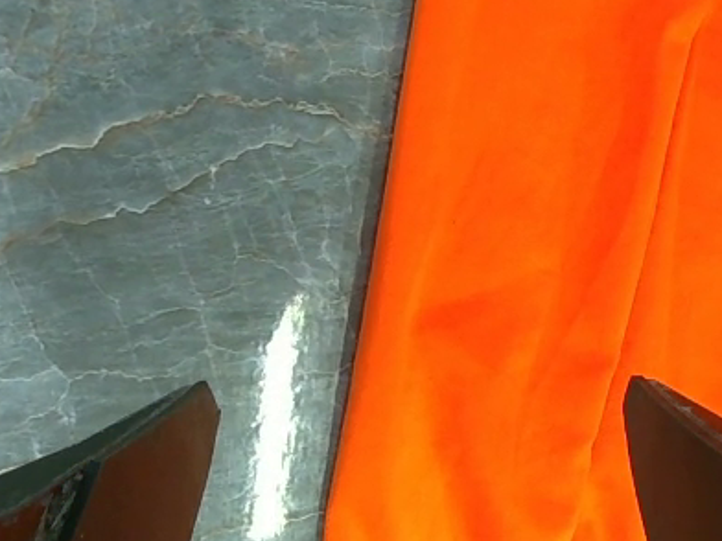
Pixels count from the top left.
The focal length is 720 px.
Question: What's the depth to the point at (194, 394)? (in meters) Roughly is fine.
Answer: about 0.14m

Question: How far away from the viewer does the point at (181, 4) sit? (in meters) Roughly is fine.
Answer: about 0.22m

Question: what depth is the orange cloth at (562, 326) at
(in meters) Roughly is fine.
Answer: about 0.27m

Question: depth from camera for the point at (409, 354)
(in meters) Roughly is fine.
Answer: about 0.25m

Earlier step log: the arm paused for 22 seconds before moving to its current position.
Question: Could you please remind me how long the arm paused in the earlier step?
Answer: The arm paused for 22 seconds.

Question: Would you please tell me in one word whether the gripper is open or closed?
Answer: Open

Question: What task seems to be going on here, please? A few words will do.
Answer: Handling or folding fabric

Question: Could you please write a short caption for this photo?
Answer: A gripper hovers over bright orange fabric lying on a grey, veined stone-like surface.

